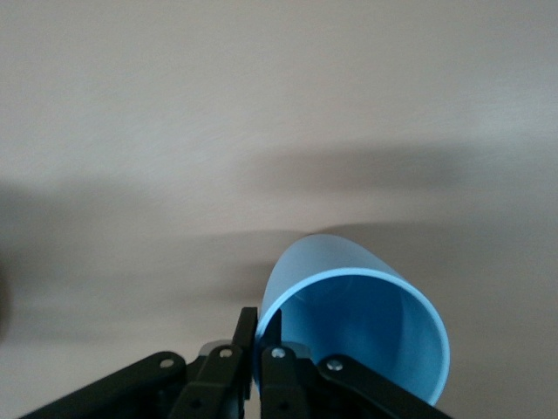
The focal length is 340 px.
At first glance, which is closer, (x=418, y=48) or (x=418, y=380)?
(x=418, y=380)

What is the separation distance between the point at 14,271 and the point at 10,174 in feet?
0.240

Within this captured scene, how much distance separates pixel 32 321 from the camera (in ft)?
0.852

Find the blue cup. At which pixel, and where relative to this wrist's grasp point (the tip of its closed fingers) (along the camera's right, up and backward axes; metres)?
(366, 322), offset (0.061, -0.003, -0.036)

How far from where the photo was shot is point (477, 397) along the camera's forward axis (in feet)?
0.847

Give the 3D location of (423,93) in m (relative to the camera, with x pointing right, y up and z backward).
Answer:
(0.094, 0.079, -0.223)

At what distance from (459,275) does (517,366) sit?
0.284 ft

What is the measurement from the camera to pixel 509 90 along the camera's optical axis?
0.724 ft

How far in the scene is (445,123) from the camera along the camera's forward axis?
226 mm

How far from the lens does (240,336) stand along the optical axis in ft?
0.443

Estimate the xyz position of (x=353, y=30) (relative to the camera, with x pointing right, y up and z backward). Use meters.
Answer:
(0.047, 0.119, -0.218)

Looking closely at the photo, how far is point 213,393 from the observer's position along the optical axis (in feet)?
0.304

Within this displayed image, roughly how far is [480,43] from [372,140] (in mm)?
91

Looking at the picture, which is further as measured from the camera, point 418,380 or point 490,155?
point 490,155

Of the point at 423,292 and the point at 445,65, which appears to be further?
the point at 423,292

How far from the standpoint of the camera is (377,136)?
0.750 feet

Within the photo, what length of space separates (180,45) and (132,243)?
0.142 metres

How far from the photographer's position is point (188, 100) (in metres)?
0.229
